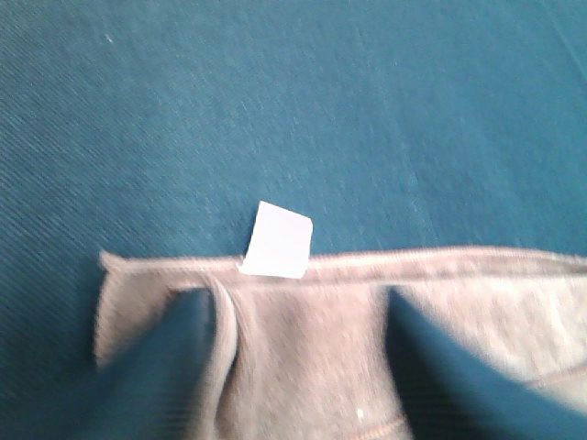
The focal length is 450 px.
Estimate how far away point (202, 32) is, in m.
0.247
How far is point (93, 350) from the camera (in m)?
0.157
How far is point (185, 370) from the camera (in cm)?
10.6
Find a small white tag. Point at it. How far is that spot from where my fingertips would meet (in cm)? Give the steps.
Where the fingertips would meet: at (291, 318), depth ≈ 12.1 cm
Small white tag: at (278, 252), depth ≈ 21.0 cm
Forward = object depth - fingertip depth = 21.0 - 12.1 = 8.9 cm
Right of the fingertips ≈ -0.6 cm
Down from the fingertips ≈ -0.7 cm
Straight-line distance = sqrt(forward^2 + right^2 + down^2) = sqrt(8.9^2 + (-0.6)^2 + (-0.7)^2) = 8.9 cm
